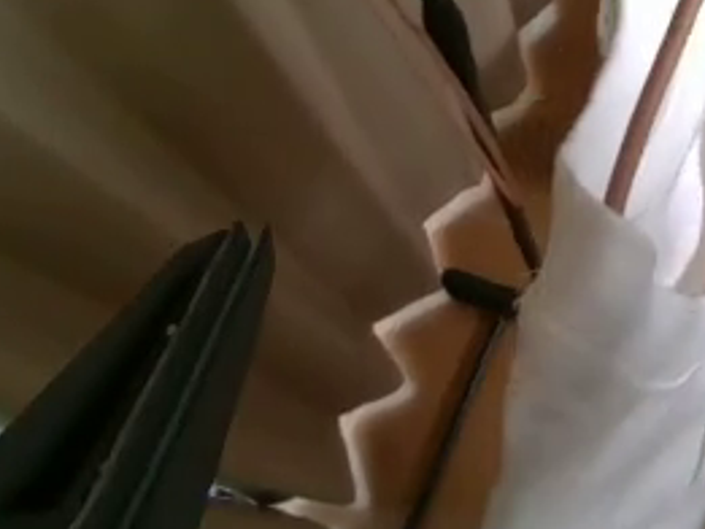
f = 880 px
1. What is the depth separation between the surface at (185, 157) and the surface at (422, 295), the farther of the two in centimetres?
57.4 cm
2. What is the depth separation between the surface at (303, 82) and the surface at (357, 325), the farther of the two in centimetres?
31.9 cm
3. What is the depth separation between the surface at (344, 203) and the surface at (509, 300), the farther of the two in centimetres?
30.1 cm
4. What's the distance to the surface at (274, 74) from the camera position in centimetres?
88.1 cm
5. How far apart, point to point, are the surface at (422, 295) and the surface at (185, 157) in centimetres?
64.6 cm
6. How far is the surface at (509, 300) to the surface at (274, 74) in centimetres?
65.5 cm
